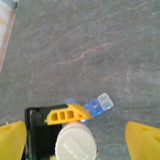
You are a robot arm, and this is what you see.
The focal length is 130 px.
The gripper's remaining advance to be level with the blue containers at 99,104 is 21.3 cm.
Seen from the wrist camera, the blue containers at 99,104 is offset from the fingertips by 6.3 cm right.
